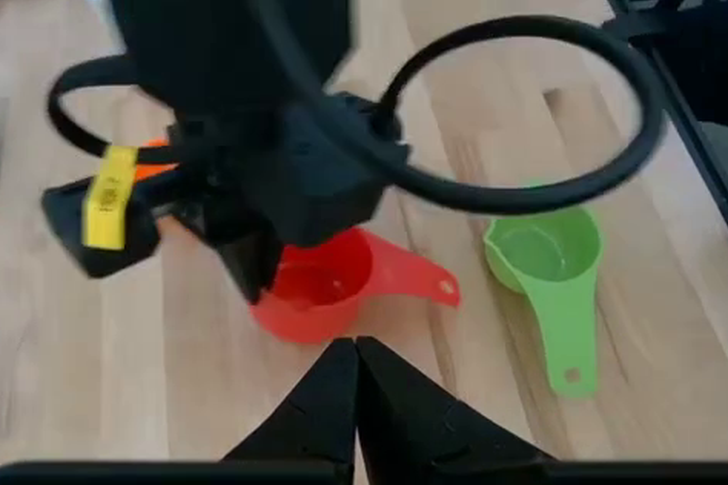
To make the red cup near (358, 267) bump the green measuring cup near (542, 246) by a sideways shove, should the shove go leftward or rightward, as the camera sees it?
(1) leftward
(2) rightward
(2) rightward
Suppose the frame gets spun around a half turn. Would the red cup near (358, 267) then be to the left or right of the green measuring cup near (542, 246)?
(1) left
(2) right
(2) right
